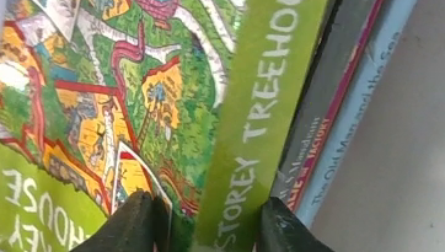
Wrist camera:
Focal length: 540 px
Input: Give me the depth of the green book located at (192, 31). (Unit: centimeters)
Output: 11.4 cm
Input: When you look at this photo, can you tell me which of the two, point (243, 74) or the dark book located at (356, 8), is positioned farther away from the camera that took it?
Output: the dark book located at (356, 8)
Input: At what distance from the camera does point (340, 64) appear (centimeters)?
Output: 15.6 cm
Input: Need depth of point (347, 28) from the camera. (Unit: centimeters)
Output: 15.0 cm
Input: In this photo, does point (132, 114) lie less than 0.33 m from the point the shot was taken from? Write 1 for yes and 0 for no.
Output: 1
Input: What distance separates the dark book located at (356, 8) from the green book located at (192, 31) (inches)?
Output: 2.2 in
